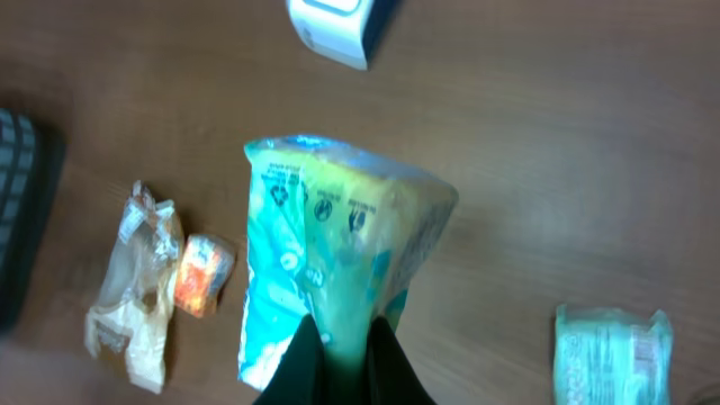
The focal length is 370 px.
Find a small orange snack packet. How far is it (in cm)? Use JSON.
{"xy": [208, 258], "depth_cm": 40.1}
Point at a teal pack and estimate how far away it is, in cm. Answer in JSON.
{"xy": [349, 208], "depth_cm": 8.3}
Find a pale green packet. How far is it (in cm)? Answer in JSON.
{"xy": [613, 347], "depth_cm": 28.3}
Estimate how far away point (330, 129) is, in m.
0.398
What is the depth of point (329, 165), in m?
0.090
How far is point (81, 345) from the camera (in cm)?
48.9
